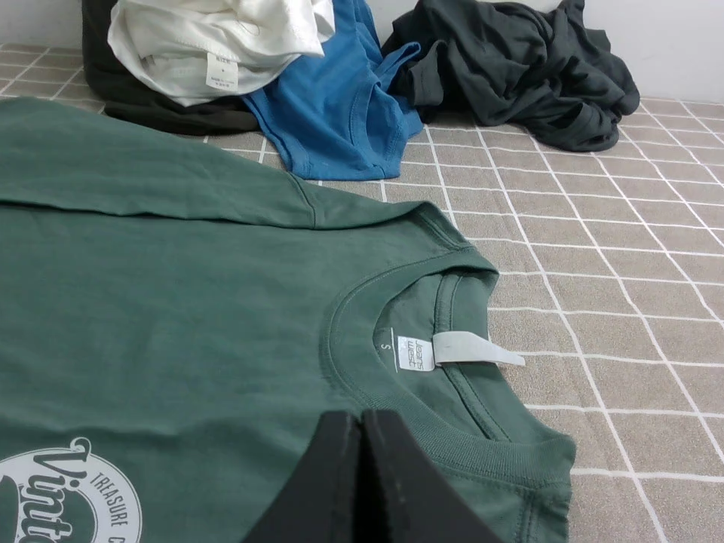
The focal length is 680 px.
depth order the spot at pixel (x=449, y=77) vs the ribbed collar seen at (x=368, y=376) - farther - the spot at pixel (x=449, y=77)
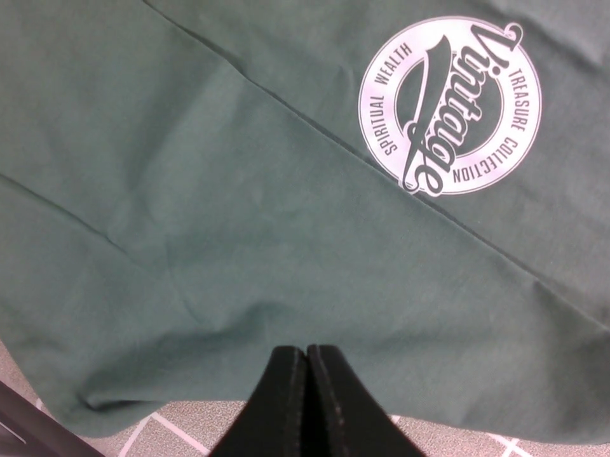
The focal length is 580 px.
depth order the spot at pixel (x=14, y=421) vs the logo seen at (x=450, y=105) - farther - the spot at pixel (x=14, y=421)
